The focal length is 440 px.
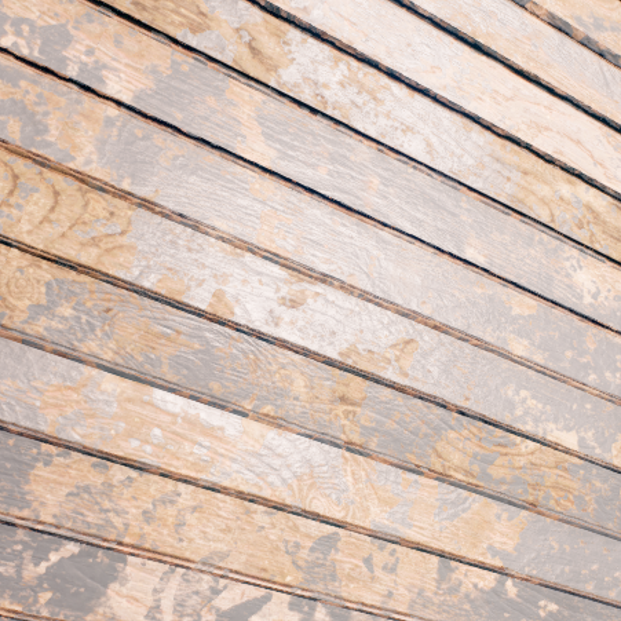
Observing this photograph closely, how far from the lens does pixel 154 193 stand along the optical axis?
1.13 metres

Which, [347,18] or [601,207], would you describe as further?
[601,207]

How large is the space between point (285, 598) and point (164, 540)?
389 mm

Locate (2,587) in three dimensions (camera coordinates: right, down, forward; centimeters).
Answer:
(-75, 67, 103)

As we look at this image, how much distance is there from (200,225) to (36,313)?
46cm

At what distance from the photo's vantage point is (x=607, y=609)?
1.54 metres

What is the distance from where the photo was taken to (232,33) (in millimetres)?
1189

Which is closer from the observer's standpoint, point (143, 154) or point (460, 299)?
point (143, 154)

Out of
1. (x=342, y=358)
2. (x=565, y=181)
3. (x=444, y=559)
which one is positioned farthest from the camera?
(x=565, y=181)

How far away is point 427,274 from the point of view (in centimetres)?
135

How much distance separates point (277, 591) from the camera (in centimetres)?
123

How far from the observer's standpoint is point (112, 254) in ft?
3.61

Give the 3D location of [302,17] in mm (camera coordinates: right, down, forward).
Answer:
(-27, -820, 1234)

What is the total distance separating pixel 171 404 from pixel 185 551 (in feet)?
1.28

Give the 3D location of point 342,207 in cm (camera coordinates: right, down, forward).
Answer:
(9, -30, 127)

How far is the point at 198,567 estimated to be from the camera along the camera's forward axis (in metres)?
1.16

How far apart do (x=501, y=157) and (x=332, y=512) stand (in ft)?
3.94

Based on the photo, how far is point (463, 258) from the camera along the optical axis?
1.37m

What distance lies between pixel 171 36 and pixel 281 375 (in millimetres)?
947

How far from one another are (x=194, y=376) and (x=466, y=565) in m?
1.03

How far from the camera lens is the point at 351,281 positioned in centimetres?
127

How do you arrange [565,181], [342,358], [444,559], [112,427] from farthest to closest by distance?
[565,181] → [444,559] → [342,358] → [112,427]

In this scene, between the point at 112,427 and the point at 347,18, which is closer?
the point at 112,427
